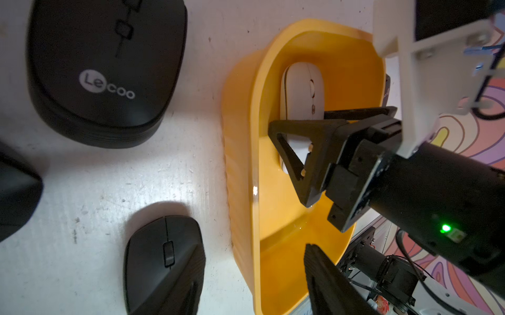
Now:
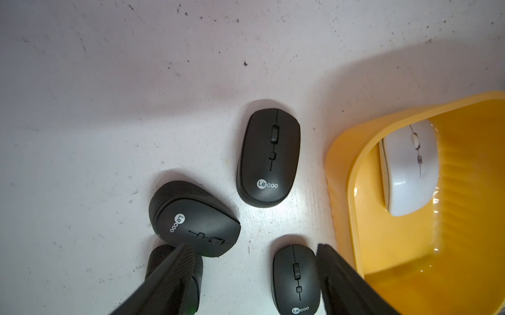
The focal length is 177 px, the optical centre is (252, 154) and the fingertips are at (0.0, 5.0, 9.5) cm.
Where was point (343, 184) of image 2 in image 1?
[244, 111]
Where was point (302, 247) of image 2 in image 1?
[181, 218]
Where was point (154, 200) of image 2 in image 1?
out of view
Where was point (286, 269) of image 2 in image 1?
[150, 256]
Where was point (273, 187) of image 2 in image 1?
[123, 96]
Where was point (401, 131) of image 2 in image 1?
[300, 71]
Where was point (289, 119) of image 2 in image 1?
out of view
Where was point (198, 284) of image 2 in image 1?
out of view
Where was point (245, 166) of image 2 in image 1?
[42, 24]
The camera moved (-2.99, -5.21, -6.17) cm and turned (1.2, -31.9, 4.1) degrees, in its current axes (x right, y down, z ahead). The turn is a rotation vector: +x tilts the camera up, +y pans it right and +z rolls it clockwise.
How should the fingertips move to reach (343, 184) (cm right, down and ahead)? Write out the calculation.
In image 1: (244, 111)
Lens distortion: small
Corrected for the turn = (244, 111) rotated by (-1.2, 31.9, -4.1) degrees = (347, 106)
Shift in y = 106 − 184 = -78 px
Pixels from centre = 106 − 154 = -48 px
Depth = (focal length × move down − pixels from centre × move ahead) / shift = (177 × (-5.21) − (-48) × (-6.17)) / (-78) = (-922.17 − 296.16) / (-78) = -1218.33 / (-78) = 15.6 cm
Right of the camera ≈ 8.0 cm
Down from the camera ≈ 2.4 cm
From the fingertips = (right, down, depth) − fingertips = (8.0, 2.4, 15.6) − (0.0, 5.0, 9.5) = (8.0, -2.6, 6.1) cm
Would closing now pinch that exact spot? no
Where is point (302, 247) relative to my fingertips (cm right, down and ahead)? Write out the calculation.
In image 1: (181, 218)
Lens distortion: small, but non-square pixels can throw off triangulation
Depth ≈ 21.0 cm
Right of the camera ≈ 5.9 cm
Down from the camera ≈ 10.3 cm
From the fingertips = (right, down, depth) − fingertips = (5.9, 10.3, 21.0) − (0.0, 5.0, 9.5) = (5.9, 5.3, 11.5) cm
Would closing now pinch that exact spot? no
